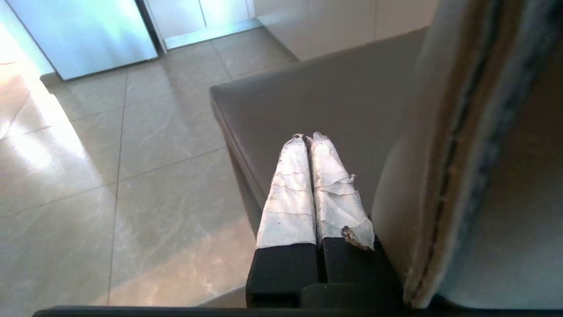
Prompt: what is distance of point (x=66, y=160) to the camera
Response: Around 50.0 in.

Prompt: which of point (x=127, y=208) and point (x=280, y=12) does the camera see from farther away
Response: Point (x=280, y=12) is the more distant one.

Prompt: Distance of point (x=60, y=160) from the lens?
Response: The camera is 50.2 in from point (x=60, y=160).

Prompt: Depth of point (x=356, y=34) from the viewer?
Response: It's about 34.3 in away.

